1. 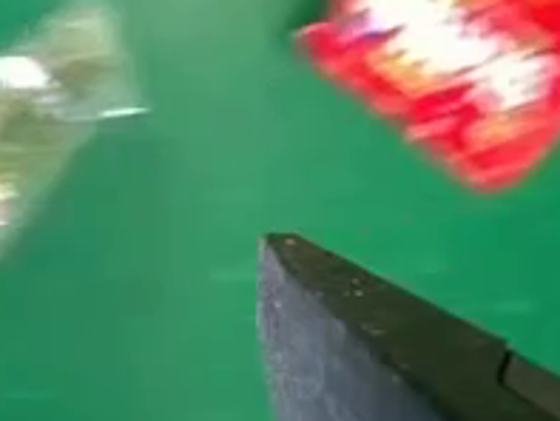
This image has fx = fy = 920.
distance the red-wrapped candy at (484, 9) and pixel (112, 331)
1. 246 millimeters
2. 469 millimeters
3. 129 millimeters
3
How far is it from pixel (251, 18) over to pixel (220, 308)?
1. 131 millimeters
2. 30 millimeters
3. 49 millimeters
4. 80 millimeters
4
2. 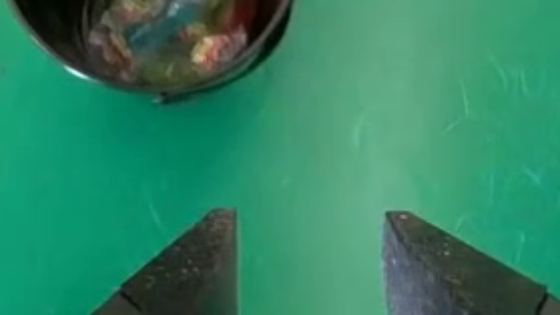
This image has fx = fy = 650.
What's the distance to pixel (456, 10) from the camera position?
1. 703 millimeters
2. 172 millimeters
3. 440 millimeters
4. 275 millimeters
3
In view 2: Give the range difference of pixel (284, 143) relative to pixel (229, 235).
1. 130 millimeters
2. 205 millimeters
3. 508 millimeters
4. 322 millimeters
4
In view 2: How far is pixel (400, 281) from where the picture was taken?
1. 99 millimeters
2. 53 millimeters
1
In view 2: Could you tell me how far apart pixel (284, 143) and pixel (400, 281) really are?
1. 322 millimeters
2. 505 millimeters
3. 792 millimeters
1
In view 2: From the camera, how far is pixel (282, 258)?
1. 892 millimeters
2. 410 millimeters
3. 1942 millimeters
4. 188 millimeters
2
